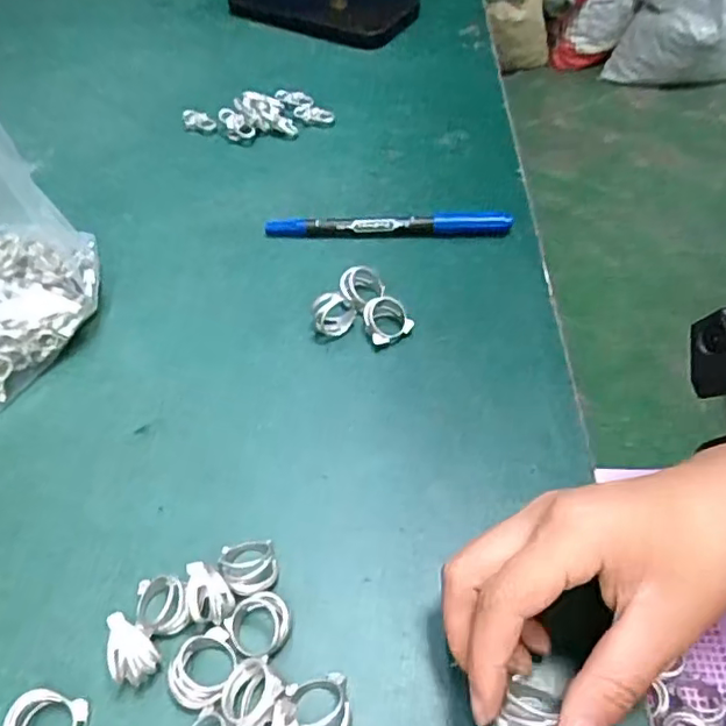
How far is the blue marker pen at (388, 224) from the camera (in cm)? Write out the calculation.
Edges: (263, 227), (514, 224)
Real span across the line of sight ≈ 14.8 cm
Apparent span = √((514 - 263)² + (227 - 224)²) = 251 px
Focal length ≈ 650 px
Depth = focal length · real span / apparent span = 650 · 14.8 / 251 = 38.3 cm
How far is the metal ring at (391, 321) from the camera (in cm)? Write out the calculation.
Edges: (373, 298), (395, 343)
Real span across the line of sight ≈ 2.6 cm
Apparent span = √((395 - 373)² + (343 - 298)²) = 50 px
Depth = focal length · real span / apparent span = 650 · 2.6 / 50 = 33.8 cm
